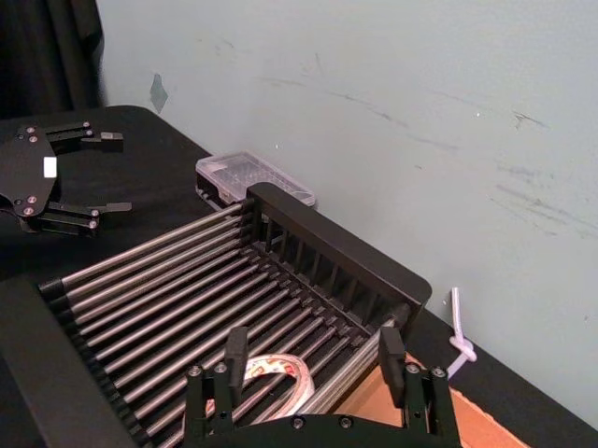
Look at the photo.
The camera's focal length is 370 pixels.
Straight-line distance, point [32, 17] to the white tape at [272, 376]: 36 inches.
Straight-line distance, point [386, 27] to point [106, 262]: 13 inches.
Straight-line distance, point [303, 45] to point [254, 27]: 4 inches.
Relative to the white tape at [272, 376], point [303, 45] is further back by 5 inches.
